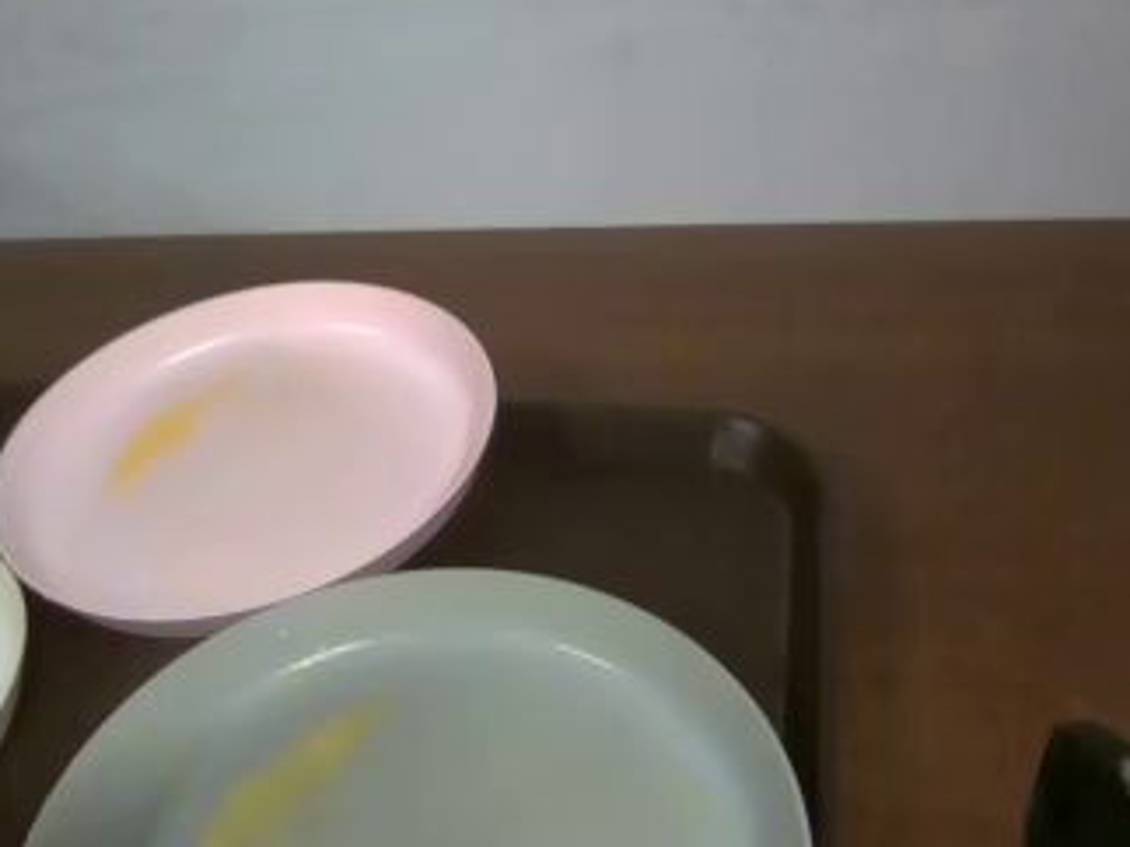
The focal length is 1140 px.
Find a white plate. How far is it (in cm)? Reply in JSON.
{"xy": [442, 785], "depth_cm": 30.0}
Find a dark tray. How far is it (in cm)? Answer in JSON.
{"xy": [638, 502], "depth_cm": 40.3}
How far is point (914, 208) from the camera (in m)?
0.587
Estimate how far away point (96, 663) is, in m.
0.359
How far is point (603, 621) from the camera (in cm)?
32.7
